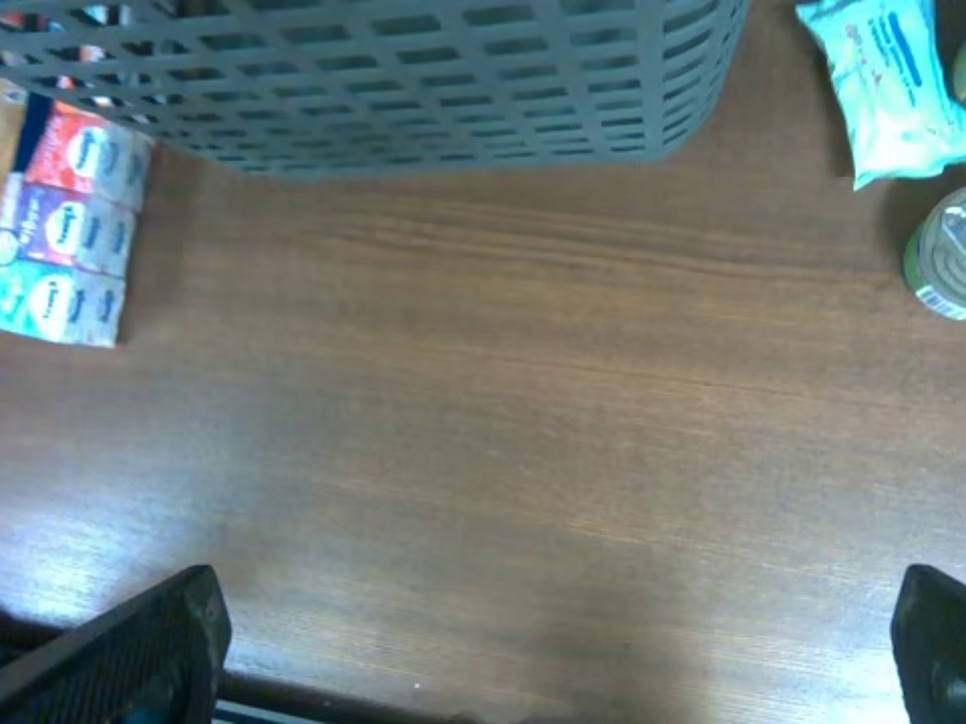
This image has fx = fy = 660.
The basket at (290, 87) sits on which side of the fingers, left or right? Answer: Left
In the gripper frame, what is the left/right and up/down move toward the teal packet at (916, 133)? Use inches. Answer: Right: 8.2 inches, then up: 1.3 inches
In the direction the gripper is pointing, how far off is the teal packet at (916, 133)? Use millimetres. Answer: 336 millimetres
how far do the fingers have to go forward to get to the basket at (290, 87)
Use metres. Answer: 0.258 metres
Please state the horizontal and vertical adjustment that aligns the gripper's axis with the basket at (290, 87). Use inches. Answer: Left: 5.1 inches, then up: 2.4 inches
